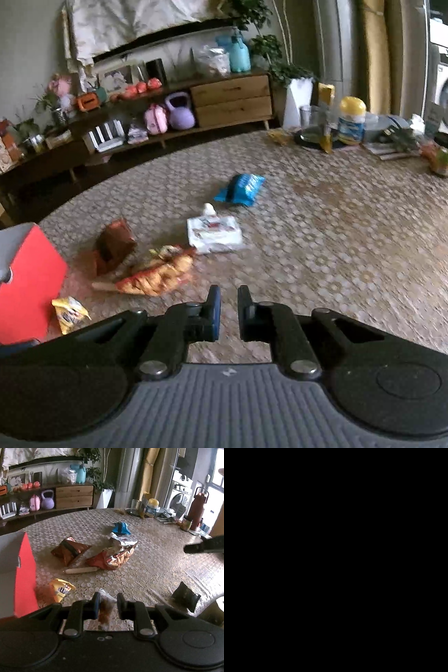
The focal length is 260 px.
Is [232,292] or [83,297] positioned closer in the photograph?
[232,292]

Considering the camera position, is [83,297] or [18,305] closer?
[18,305]

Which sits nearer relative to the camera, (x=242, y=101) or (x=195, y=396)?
(x=195, y=396)

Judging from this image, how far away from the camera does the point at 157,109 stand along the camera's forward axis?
1594mm

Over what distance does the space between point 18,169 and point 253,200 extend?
226.7cm

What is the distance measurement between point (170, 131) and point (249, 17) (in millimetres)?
970

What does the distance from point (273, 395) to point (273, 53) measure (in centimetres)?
186.7

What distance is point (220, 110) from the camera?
158.8cm

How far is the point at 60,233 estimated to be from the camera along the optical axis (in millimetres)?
493

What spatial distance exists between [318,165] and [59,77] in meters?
2.068

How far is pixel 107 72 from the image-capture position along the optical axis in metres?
1.608

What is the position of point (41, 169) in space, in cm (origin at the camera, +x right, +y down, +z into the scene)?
(-151.9, -46.2, 173.2)

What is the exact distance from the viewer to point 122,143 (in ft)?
5.770

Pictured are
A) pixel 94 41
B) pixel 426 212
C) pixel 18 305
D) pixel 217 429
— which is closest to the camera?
pixel 217 429

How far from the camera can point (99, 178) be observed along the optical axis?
70.01 inches

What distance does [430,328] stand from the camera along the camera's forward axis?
214mm

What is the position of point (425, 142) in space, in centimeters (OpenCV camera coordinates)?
(50.7, -21.2, 48.2)

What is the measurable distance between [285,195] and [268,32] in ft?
5.248

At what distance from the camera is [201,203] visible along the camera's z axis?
18.50 inches

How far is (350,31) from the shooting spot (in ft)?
3.727

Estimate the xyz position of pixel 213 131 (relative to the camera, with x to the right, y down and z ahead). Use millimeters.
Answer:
(-80, -708, 1902)

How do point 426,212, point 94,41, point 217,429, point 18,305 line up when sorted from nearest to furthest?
point 217,429 → point 18,305 → point 426,212 → point 94,41

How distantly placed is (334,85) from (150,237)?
64.60 inches
